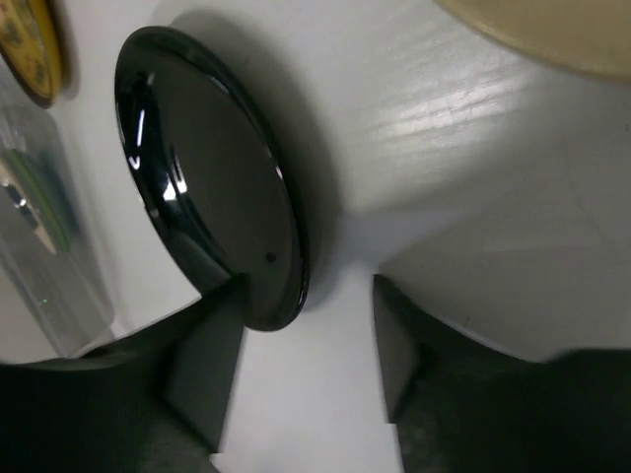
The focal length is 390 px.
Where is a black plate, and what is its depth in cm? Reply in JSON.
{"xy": [202, 152], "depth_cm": 19.4}
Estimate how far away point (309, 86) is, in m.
0.13
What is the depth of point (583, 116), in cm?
8.3
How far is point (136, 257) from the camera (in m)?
0.38
